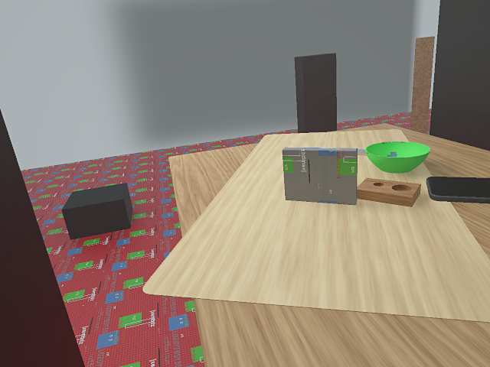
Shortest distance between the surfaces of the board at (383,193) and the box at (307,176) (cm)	1.0 cm
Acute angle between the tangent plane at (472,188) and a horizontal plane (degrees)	0°
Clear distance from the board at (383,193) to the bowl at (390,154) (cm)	5.1 cm
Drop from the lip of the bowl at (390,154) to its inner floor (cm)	2.9 cm
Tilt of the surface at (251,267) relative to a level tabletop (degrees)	0°
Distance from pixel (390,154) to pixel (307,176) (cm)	22.5 cm
